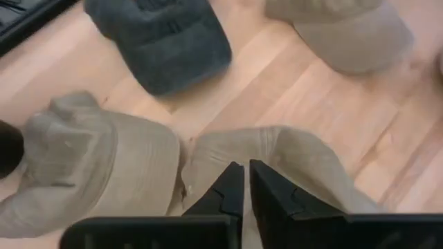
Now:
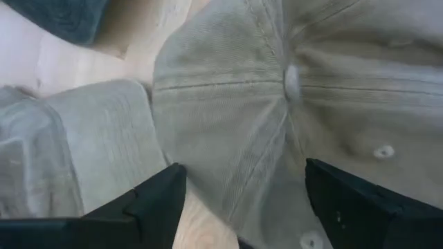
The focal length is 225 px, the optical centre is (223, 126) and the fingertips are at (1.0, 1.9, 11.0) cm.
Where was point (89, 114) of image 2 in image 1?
[138, 139]
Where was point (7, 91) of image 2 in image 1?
[85, 96]
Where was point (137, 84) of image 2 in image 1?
[175, 135]
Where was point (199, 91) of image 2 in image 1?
[224, 164]
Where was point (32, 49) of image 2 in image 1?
[115, 79]
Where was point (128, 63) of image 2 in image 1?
[173, 118]
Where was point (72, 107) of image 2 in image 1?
[128, 128]
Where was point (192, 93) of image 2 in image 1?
[221, 164]
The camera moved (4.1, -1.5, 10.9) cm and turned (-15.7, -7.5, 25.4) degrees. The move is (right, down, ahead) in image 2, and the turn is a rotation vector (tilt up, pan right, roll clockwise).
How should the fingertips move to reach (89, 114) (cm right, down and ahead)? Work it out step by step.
Match in image 1: (138, 139)
Lens distortion: small
With the camera's turn undone = (138, 139) rotated by (15.7, 7.5, -25.4) degrees = (169, 107)
Disparity in x = 169 - 89 = 80 px
Pixels from centre = 169 - 223 = -54 px
Depth = (focal length * move right - pixels from centre * move ahead) / disparity = (225 * 4.1 - (-54) * 10.9) / 80 = (922.5 - (-588.6)) / 80 = 1511.1 / 80 = 18.9 cm
Right of the camera ≈ -11.4 cm
Down from the camera ≈ -1.1 cm
From the fingertips = (right, down, depth) - fingertips = (-11.4, -1.1, 18.9) - (1.0, 1.9, 11.0) = (-12.4, -3.0, 7.9) cm
Would the fingertips close on that exact spot? no
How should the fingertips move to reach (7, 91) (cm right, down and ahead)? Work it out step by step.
Match in image 1: (85, 96)
Lens distortion: small
With the camera's turn undone = (85, 96) rotated by (15.7, 7.5, -25.4) degrees = (105, 92)
Disparity in x = 105 - 7 = 98 px
Pixels from centre = 105 - 223 = -118 px
Depth = (focal length * move right - pixels from centre * move ahead) / disparity = (225 * 4.1 - (-118) * 10.9) / 98 = (922.5 - (-1286.2)) / 98 = 2208.7 / 98 = 22.5 cm
Right of the camera ≈ -21.9 cm
Down from the camera ≈ -3.6 cm
From the fingertips = (right, down, depth) - fingertips = (-21.9, -3.6, 22.5) - (1.0, 1.9, 11.0) = (-22.9, -5.5, 11.5) cm
Would the fingertips close on that exact spot? no
